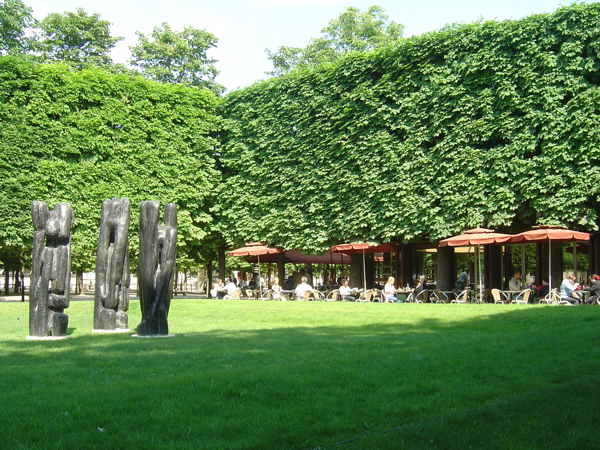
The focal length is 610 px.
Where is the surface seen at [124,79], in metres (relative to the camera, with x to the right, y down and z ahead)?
(-7.88, -6.56, 27.42)

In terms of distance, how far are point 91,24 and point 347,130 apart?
16809 mm

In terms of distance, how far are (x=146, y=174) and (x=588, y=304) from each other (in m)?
18.6

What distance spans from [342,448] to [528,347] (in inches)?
186

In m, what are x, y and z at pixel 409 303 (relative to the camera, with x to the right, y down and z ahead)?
(3.31, 2.37, 18.40)

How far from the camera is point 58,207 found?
11222 mm

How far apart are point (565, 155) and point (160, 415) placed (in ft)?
56.0

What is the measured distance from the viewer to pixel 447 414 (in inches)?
196

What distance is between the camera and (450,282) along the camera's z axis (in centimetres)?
2332

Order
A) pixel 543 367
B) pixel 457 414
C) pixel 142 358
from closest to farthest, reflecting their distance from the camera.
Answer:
pixel 457 414
pixel 543 367
pixel 142 358

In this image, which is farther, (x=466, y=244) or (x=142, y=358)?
(x=466, y=244)

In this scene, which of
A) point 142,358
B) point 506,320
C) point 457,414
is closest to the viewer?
point 457,414

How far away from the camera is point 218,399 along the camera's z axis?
5471mm

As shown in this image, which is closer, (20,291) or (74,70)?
(74,70)

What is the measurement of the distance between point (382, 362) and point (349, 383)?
4.39 feet

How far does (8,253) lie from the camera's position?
106ft

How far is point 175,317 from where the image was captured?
16339 millimetres

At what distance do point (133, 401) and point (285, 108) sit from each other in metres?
22.4

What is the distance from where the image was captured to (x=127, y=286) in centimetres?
1247

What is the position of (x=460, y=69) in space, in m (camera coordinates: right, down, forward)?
(5.63, -5.48, 21.38)

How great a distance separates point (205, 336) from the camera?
11.2m

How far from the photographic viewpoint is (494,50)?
67.8 ft
